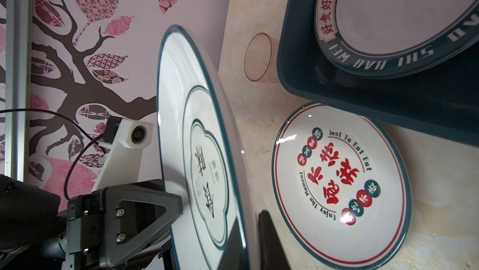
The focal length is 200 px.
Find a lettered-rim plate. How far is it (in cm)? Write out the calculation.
Pixel: (333, 220)
Endpoints: (271, 169), (411, 211)
Span in the image = sqrt((411 - 271)^2 + (211 - 169)^2) = 146 px
True span: about 20.0 cm
Depth = focal length * true span / span in the image = 200 * 20.0 / 146 = 27.4 cm
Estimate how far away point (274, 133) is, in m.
0.391
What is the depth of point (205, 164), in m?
0.151
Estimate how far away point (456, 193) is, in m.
0.180
